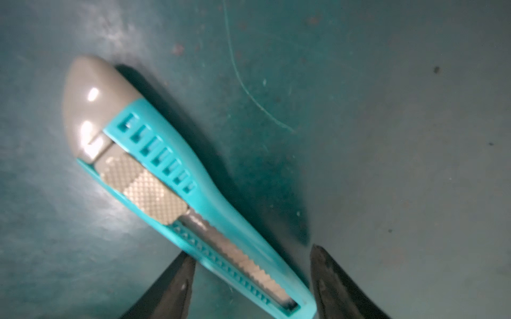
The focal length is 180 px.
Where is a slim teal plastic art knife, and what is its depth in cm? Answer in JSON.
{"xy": [126, 145], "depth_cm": 6.3}
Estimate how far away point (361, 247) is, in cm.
10.2
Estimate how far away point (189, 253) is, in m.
0.084
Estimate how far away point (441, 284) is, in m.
0.116
